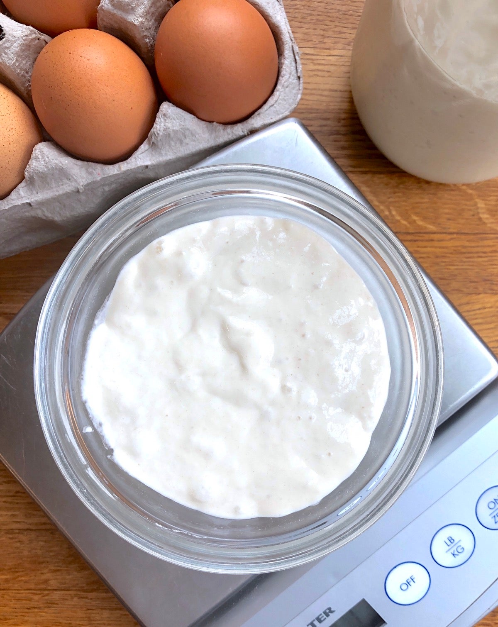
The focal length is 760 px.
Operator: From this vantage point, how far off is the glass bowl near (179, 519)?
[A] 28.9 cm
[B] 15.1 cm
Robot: A
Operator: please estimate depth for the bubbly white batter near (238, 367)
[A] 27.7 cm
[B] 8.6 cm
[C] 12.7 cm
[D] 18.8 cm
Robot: A
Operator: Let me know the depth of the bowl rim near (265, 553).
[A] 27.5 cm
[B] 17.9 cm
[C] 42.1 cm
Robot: A
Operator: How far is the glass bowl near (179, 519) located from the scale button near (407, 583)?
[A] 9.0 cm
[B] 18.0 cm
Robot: A
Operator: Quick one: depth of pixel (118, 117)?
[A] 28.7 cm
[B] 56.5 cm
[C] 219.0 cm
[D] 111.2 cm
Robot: A
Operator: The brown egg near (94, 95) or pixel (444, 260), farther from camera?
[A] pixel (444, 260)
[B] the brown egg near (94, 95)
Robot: A
